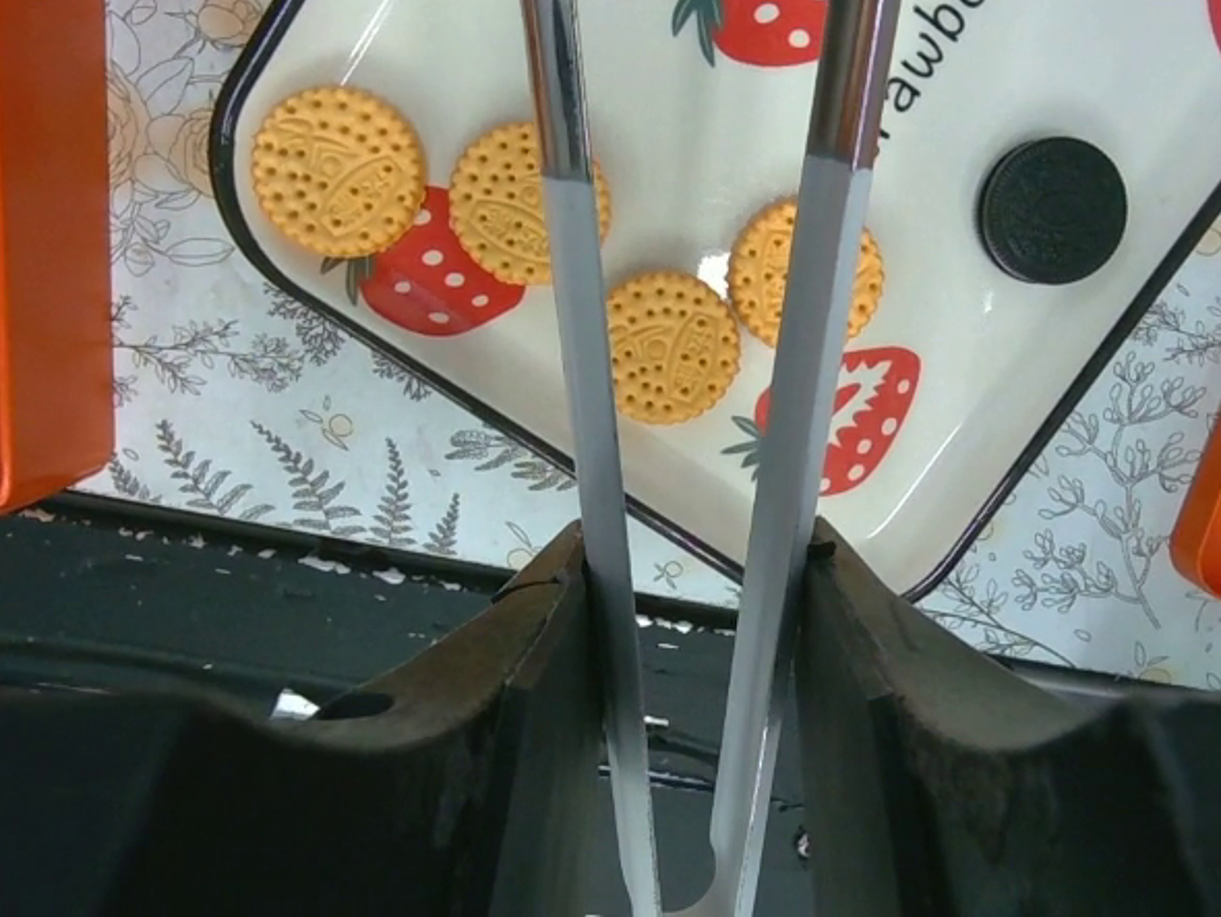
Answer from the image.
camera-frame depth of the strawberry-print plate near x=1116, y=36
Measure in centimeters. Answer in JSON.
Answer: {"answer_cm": 28.2}
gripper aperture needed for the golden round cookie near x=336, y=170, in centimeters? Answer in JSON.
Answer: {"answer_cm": 5.0}
